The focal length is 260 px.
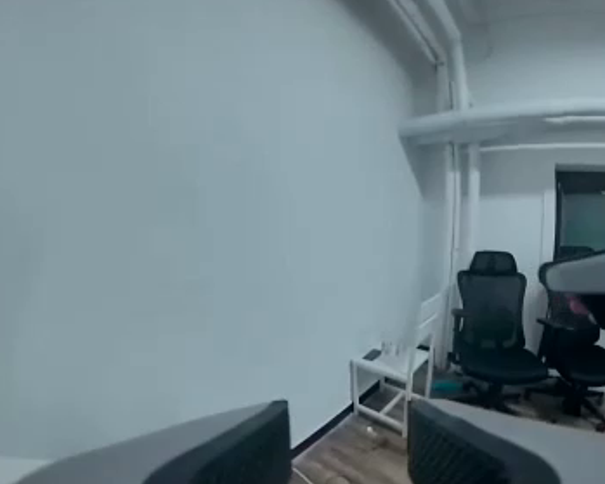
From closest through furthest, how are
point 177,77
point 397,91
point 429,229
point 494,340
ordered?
point 177,77 → point 494,340 → point 397,91 → point 429,229

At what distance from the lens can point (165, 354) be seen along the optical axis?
821 millimetres

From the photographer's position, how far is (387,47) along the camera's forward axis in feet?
5.937

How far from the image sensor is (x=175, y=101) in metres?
0.849

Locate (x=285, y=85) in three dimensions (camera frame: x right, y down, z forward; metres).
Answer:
(-0.097, -0.726, 1.163)

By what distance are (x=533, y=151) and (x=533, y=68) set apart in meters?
0.676

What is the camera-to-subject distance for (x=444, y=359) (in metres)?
1.958

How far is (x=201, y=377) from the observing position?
0.901m

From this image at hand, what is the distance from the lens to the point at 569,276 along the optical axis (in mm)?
149

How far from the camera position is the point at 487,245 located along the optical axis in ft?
6.122

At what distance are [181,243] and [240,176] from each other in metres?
0.343

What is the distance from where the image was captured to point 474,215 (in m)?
1.790

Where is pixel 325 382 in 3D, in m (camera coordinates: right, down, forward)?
(0.110, 0.803, 1.358)

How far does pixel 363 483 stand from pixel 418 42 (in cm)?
292.7

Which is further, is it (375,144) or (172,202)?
(375,144)

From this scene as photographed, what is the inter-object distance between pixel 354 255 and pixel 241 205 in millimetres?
774

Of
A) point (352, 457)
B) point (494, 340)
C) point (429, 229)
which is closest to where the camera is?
point (352, 457)

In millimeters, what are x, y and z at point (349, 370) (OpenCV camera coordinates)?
(282, 818, 1515)

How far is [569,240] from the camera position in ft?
5.230

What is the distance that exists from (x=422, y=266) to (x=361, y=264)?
39.85 inches

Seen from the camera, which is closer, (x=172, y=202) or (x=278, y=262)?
(x=172, y=202)

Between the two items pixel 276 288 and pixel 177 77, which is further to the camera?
pixel 276 288

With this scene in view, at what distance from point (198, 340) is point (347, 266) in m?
0.899
